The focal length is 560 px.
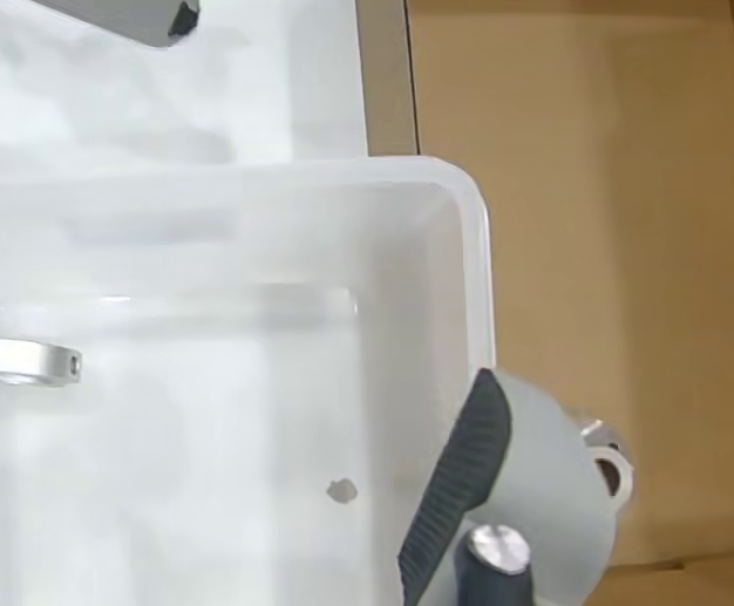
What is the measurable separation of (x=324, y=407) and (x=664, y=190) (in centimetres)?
19.5

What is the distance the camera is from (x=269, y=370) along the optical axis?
0.820 ft

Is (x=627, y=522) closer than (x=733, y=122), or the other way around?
(x=627, y=522)

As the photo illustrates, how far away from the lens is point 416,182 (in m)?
0.178

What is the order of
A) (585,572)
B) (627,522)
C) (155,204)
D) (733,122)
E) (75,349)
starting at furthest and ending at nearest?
(733,122)
(627,522)
(75,349)
(155,204)
(585,572)

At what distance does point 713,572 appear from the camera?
269 millimetres

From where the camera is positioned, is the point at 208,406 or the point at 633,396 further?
the point at 633,396

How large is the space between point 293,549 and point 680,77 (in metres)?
0.296

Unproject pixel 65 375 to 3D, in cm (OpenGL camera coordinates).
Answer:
(-11.7, -2.9, -20.1)

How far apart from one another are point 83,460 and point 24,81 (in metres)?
0.180

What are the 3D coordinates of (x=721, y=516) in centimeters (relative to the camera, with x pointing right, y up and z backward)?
(16.3, -10.0, -28.5)

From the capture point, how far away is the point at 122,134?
25.0cm

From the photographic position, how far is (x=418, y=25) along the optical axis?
0.290 m

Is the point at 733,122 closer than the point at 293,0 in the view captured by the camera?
No

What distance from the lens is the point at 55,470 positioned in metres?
0.220

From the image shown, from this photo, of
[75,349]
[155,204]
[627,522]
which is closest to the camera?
[155,204]

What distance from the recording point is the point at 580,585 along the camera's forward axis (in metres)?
0.085

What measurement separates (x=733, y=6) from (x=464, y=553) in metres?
0.354

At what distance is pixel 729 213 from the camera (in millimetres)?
311

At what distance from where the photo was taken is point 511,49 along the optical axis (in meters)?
0.300

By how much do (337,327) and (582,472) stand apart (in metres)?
0.175

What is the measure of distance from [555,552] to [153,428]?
19.2cm

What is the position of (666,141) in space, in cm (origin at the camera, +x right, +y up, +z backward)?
(14.3, 7.6, -31.0)
